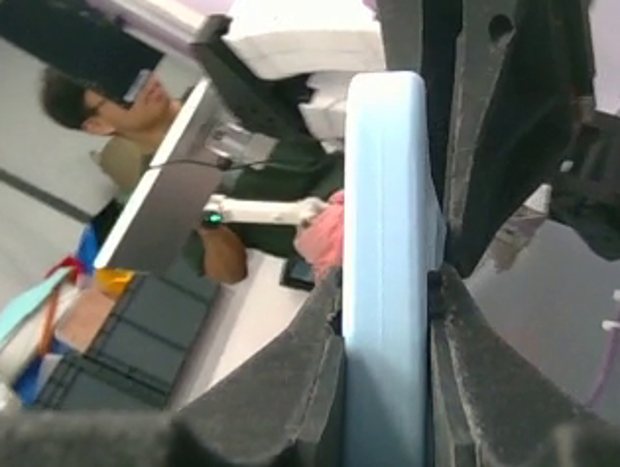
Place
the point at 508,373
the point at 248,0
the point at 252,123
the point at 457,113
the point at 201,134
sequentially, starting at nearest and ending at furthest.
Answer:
the point at 508,373
the point at 457,113
the point at 248,0
the point at 252,123
the point at 201,134

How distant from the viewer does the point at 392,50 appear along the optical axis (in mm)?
261

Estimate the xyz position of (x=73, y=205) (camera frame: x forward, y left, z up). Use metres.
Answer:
(3.409, 0.992, 0.123)

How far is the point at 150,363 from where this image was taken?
2598mm

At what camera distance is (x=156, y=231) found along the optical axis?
111.0cm

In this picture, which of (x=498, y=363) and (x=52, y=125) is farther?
(x=52, y=125)

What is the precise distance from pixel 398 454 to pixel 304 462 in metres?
0.043

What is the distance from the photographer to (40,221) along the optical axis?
331.9cm

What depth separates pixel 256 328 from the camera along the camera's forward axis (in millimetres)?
2904

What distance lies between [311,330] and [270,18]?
419 mm

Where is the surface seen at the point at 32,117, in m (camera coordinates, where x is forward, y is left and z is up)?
(3.570, 1.228, 0.523)

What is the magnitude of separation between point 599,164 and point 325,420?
1.533 ft

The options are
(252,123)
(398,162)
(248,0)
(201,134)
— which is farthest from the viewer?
(201,134)

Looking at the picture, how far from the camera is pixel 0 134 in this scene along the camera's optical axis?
11.352 feet

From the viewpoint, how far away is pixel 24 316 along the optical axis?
8.310 ft

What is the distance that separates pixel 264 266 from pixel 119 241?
6.609 feet

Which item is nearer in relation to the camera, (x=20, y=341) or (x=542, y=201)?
(x=542, y=201)

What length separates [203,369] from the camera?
2.725 metres

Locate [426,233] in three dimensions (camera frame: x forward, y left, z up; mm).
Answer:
(115, -18, 0)

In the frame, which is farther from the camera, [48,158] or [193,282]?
[48,158]

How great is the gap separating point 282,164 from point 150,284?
1.193m

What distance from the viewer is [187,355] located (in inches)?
106.71
